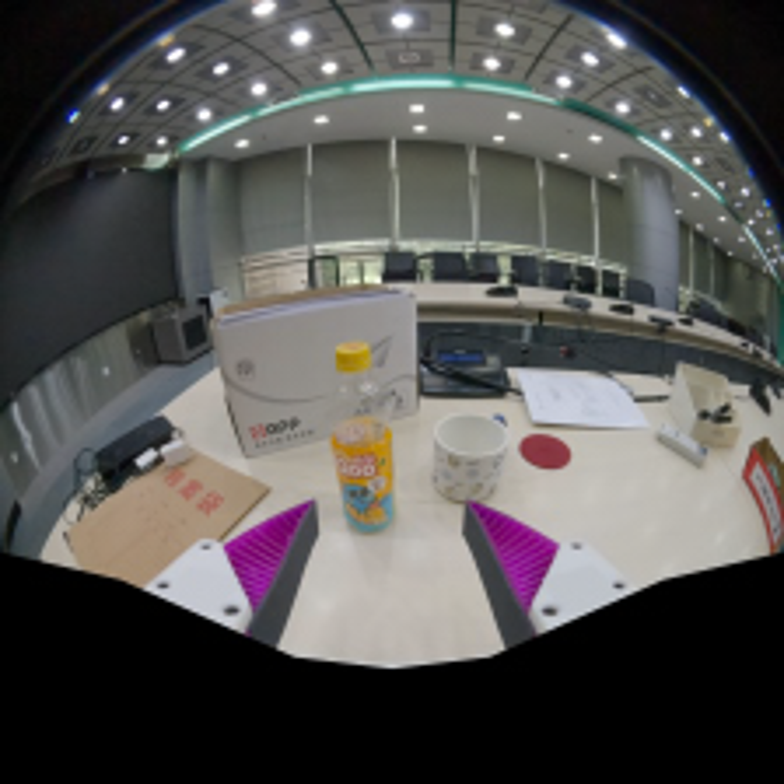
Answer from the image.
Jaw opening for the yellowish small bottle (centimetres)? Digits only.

5.2

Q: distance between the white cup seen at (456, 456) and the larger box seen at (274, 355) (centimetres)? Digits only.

27.4

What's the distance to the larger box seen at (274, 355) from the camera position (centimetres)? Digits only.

40.1

